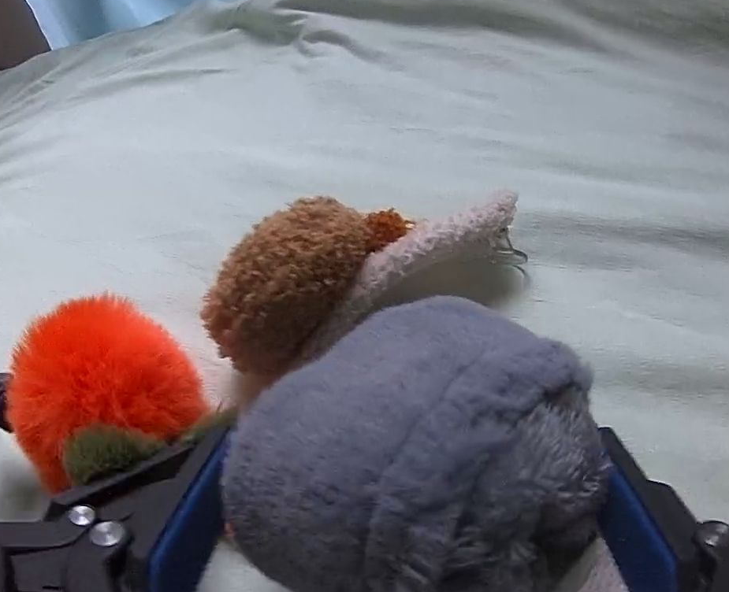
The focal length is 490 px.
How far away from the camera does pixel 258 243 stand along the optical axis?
0.149 metres

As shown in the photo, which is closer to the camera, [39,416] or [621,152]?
[39,416]

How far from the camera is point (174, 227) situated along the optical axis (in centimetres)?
24.0

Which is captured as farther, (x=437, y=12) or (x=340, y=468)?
(x=437, y=12)

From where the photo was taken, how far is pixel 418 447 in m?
0.082

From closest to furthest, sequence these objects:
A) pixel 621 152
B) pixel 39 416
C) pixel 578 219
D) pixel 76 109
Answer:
pixel 39 416
pixel 578 219
pixel 621 152
pixel 76 109

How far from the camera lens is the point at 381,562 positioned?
0.079m

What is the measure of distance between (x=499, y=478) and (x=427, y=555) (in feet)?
0.062

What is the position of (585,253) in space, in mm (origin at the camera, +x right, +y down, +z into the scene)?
(91, -18, 185)

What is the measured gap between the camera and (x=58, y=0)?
2.392 ft

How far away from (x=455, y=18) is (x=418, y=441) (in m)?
0.352

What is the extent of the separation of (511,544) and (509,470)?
0.054 feet

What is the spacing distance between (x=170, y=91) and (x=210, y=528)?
368mm

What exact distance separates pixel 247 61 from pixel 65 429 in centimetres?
34.3

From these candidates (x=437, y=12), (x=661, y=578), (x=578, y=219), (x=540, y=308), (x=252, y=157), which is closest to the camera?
(x=661, y=578)

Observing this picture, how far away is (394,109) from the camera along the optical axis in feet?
0.902

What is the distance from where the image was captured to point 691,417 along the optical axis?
0.436 feet

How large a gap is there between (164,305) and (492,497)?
174 millimetres

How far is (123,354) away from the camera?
0.423 feet

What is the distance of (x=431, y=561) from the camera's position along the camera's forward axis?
7.6 cm

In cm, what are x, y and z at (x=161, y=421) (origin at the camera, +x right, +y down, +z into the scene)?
(-5.9, 3.5, 12.7)

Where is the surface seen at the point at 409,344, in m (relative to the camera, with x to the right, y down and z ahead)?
(0.009, 0.010, 0.102)

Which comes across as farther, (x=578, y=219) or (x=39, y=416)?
(x=578, y=219)
